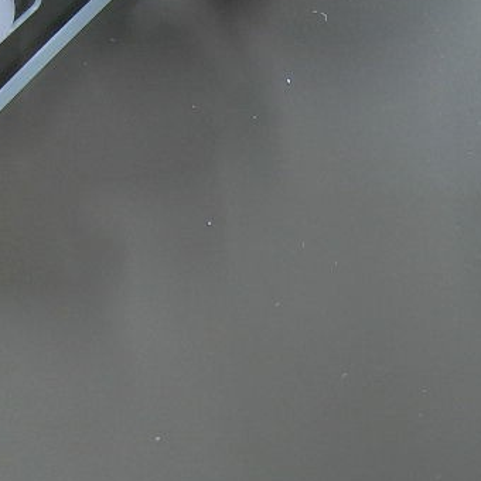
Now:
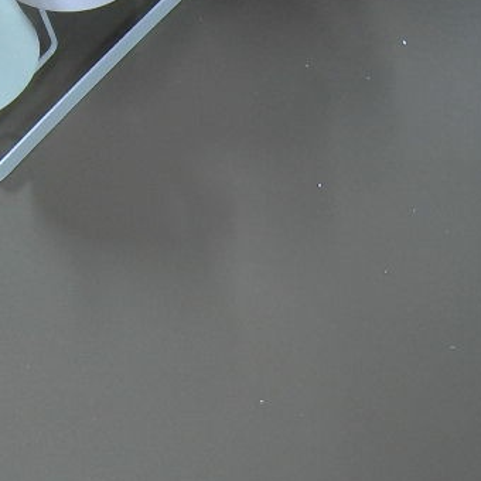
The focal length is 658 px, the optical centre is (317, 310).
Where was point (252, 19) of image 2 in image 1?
[137, 61]
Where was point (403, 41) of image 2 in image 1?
[288, 79]
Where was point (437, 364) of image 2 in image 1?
[331, 391]
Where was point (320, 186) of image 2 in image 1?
[210, 223]
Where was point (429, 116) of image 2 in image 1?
[315, 151]
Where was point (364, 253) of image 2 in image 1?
[255, 288]
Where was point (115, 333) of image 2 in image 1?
[7, 379]
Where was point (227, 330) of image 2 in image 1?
[121, 370]
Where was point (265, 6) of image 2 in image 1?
[150, 49]
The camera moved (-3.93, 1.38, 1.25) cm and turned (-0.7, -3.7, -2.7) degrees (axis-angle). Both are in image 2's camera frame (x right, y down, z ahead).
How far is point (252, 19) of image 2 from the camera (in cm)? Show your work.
Match in image 1: (137, 61)
Lens distortion: small
Corrected for the turn = (137, 61) rotated by (0.7, 3.7, 2.7) degrees = (193, 48)
Shift in x = 193 - 252 = -59 px
Pixels from centre = 193 - 317 = -124 px
Depth = (focal length * move right - pixels from centre * move ahead) / shift = (658 * (-3.93) - (-124) * 1.25) / (-59) = (-2585.94 - (-155)) / (-59) = -2430.94 / (-59) = 41.2 cm
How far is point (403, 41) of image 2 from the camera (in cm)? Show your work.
Match in image 1: (288, 79)
Lens distortion: small
Corrected for the turn = (288, 79) rotated by (0.7, 3.7, 2.7) degrees = (342, 70)
Shift in x = 342 - 403 = -61 px
Pixels from centre = 342 - 317 = 25 px
Depth = (focal length * move right - pixels from centre * move ahead) / shift = (658 * (-3.93) - 25 * 1.25) / (-61) = (-2585.94 - 31.25) / (-61) = -2617.19 / (-61) = 42.9 cm
